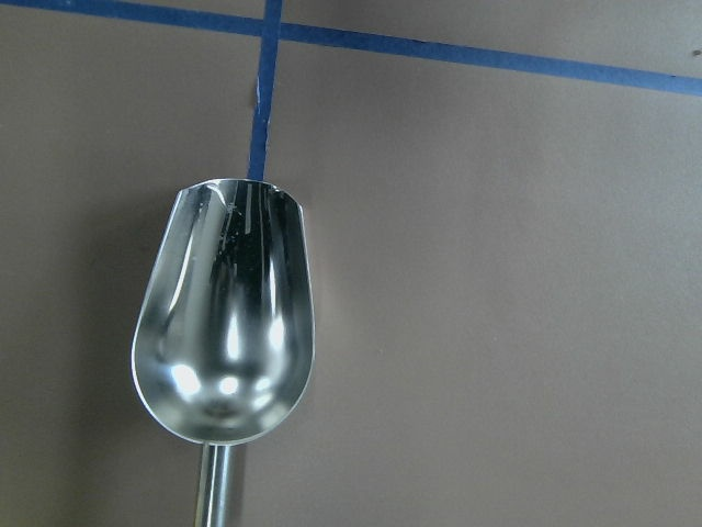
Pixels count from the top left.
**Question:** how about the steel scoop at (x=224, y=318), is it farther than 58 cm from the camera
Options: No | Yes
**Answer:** No

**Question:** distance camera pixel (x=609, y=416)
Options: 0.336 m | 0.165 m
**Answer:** 0.336 m

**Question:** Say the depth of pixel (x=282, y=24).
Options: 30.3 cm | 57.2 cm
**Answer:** 30.3 cm

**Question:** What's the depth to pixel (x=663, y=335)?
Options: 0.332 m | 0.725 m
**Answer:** 0.332 m

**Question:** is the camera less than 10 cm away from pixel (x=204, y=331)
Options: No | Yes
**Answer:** No

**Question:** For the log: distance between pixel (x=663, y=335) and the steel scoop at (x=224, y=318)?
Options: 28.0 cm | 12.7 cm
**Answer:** 28.0 cm

